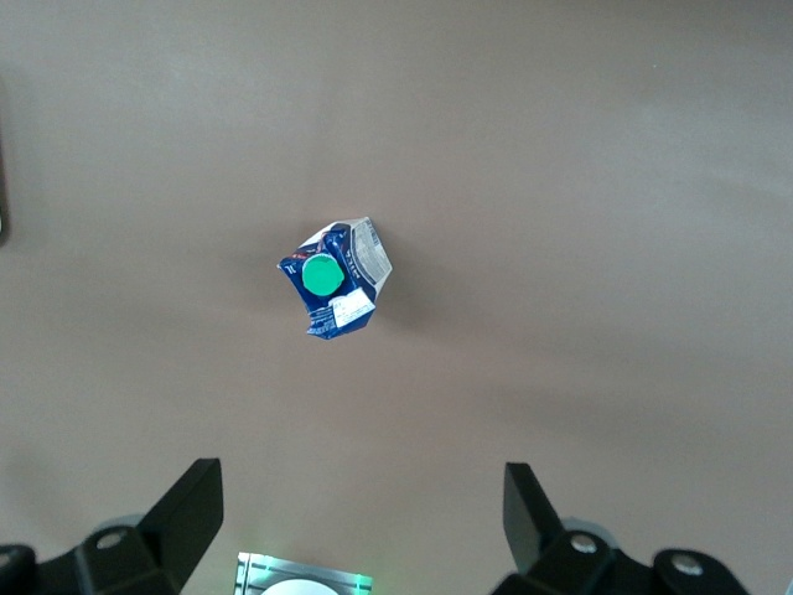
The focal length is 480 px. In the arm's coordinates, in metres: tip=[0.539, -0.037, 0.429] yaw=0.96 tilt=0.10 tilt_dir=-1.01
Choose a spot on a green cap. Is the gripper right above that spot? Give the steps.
Green cap: pixel (324, 275)
Where the gripper would land: (400, 275)
Error right in the picture ≈ -0.058 m
Error up in the picture ≈ 0.032 m
Picture right, in the arm's axes = (cos(yaw), sin(yaw)) = (cos(0.96), sin(0.96)) = (0.574, 0.819)
Picture up, in the arm's axes = (-sin(yaw), cos(yaw)) = (-0.819, 0.574)
Move = error right × picture right + error up × picture up = -0.058 × (0.574, 0.819) + 0.032 × (-0.819, 0.574) = (-0.059, -0.029) m
Target = tip + move = (0.539, -0.037) + (-0.059, -0.029) = (0.480, -0.066) m
Distance to move = √((-0.059)² + (-0.029)²) = 0.066 m
Lined up (within 0.02 m)? 0.066 ≥ 0.02, so no
